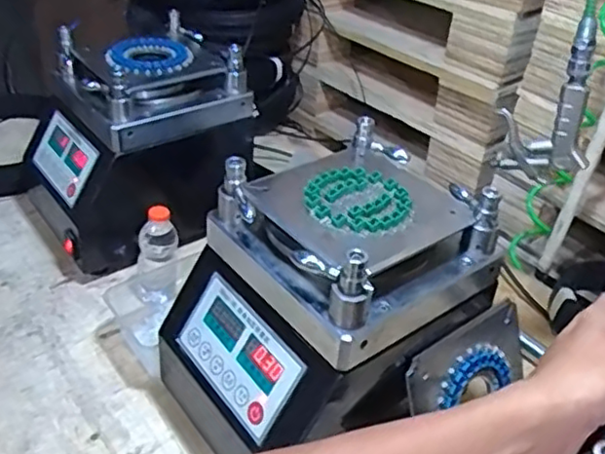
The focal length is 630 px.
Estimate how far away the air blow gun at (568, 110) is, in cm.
64.2
